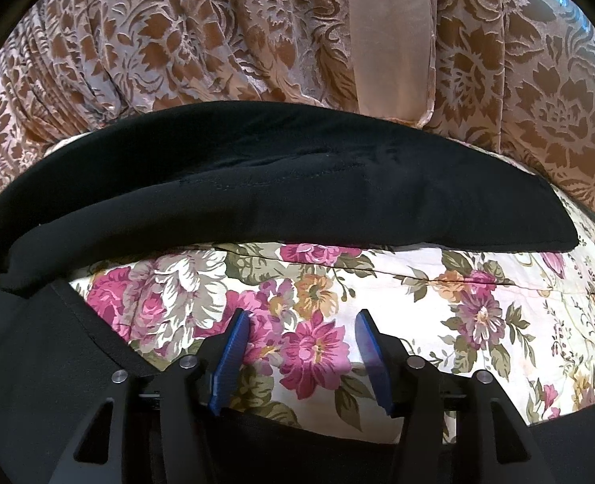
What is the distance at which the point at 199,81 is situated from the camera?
1.019 ft

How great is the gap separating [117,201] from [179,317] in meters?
0.088

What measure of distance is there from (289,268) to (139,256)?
0.102 m

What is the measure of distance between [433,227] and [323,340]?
99 mm

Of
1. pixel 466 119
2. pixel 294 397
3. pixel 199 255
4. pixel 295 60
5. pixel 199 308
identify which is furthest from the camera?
pixel 466 119

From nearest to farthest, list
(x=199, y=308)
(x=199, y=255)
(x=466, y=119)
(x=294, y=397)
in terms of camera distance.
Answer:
(x=294, y=397)
(x=199, y=308)
(x=199, y=255)
(x=466, y=119)

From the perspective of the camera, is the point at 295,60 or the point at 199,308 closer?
the point at 199,308

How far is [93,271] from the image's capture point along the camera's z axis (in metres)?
0.129

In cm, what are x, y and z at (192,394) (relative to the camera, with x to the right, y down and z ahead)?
(-3.3, 4.6, 6.0)

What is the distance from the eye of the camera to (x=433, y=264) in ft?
0.457

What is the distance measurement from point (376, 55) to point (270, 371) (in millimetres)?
342

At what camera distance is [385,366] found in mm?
72

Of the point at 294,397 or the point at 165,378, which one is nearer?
the point at 165,378

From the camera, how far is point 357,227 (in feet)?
0.463

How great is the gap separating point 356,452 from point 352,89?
1.280 ft

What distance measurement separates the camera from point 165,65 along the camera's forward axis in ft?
0.881

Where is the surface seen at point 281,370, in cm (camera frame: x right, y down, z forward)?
(-0.7, 5.5, 9.5)

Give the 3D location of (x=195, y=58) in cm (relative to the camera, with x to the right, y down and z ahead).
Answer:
(-15.7, -28.4, 27.4)

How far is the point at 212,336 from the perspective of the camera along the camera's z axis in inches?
3.57

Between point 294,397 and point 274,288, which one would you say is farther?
point 274,288

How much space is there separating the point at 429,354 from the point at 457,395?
4.7 centimetres

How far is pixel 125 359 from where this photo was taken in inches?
3.68

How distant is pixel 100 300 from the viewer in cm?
11.5
